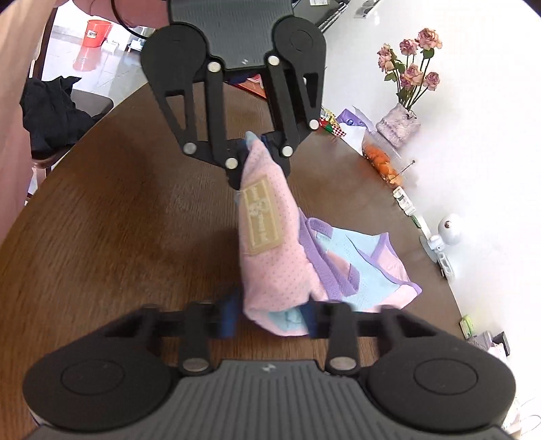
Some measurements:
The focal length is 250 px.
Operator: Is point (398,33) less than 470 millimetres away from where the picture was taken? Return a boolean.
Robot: false
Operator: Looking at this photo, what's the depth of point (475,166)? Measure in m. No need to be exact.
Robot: It's roughly 0.59 metres from the lens.
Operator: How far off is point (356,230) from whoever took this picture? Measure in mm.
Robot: 386 millimetres from the camera.
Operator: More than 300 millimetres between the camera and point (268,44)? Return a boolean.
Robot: false
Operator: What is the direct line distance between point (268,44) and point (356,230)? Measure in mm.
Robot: Close to 312 millimetres.
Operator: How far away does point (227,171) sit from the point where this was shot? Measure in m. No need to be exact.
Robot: 0.16 metres.
